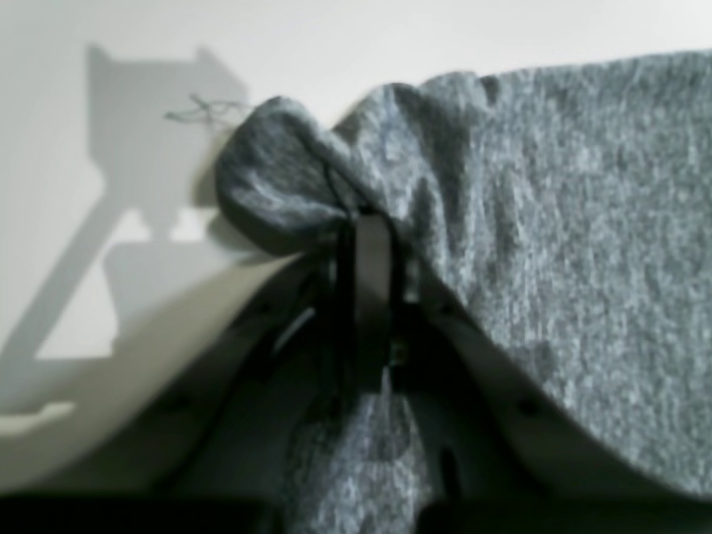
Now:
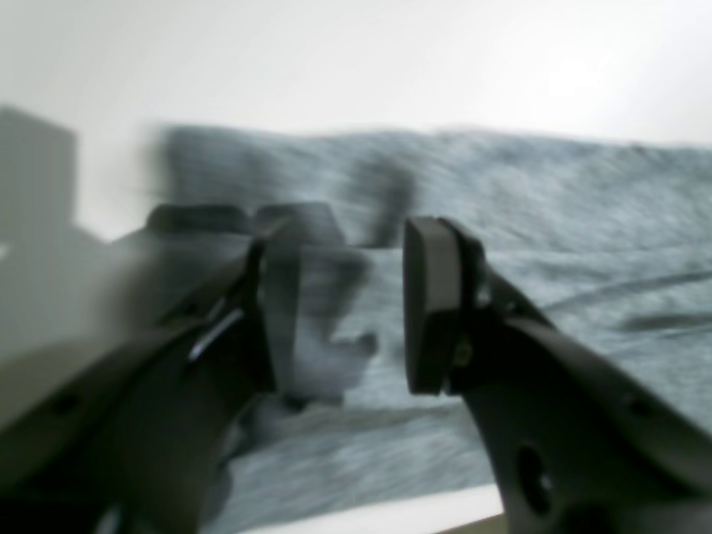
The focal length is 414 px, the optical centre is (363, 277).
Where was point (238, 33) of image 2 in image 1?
out of view
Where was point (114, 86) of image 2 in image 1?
out of view
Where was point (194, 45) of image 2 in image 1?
out of view
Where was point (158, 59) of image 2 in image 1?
out of view
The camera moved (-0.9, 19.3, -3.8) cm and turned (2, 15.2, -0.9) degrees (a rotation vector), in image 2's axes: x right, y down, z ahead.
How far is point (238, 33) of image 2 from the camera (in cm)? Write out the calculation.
Same point in image 1: out of view, so can't triangulate
Estimated depth ~ 14.9 cm
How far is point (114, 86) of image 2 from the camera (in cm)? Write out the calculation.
Same point in image 1: out of view, so can't triangulate
Estimated depth ~ 13.8 cm
